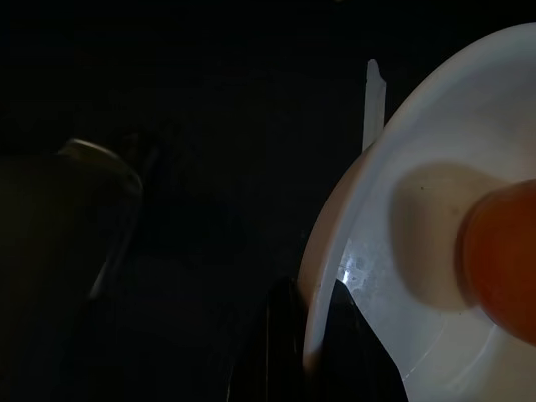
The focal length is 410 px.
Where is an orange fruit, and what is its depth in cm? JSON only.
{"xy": [525, 267], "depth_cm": 11.3}
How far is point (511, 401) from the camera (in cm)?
14.9
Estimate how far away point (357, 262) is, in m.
0.12
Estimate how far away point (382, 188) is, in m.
0.12
